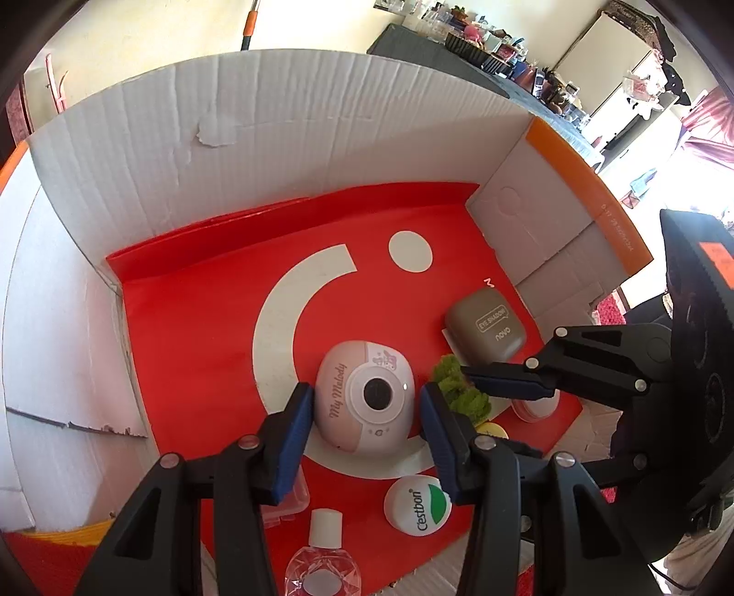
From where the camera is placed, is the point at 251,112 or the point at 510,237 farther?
the point at 510,237

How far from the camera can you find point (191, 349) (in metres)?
0.118

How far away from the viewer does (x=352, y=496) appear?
0.115 m

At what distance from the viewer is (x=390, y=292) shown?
16.7 cm

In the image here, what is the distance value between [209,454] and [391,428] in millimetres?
84

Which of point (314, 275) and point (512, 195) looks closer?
point (314, 275)

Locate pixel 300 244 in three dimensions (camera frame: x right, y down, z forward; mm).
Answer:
(-39, -43, 157)

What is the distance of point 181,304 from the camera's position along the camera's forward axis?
12.3cm

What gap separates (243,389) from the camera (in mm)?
121

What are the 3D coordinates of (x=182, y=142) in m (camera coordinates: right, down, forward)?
(-0.072, -0.068, 0.075)

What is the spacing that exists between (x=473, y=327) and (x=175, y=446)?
169 mm

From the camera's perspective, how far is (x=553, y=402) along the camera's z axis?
15.1 cm

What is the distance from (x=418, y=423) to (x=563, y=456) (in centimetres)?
8.4

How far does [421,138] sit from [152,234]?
15.2 centimetres

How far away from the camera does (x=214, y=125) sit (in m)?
0.078

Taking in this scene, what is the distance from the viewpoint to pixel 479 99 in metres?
0.116

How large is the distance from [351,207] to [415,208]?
0.056 metres

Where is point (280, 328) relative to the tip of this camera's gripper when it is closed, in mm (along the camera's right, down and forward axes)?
(-44, -29, 7)

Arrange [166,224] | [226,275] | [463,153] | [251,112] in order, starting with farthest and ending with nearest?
1. [463,153]
2. [226,275]
3. [166,224]
4. [251,112]

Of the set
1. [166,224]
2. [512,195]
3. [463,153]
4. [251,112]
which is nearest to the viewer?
[251,112]

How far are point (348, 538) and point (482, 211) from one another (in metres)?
0.247

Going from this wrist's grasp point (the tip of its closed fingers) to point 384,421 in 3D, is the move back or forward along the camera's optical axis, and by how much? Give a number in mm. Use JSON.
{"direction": "back", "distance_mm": 22}

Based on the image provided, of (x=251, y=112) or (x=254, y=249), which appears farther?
(x=254, y=249)

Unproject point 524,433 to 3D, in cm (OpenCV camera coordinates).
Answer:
(10.2, 7.6, 15.2)

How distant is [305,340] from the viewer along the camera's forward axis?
14.0 cm

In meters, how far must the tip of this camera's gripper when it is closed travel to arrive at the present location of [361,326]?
0.037

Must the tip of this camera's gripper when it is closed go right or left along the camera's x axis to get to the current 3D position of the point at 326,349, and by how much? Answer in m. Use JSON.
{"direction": "left", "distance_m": 0.021}
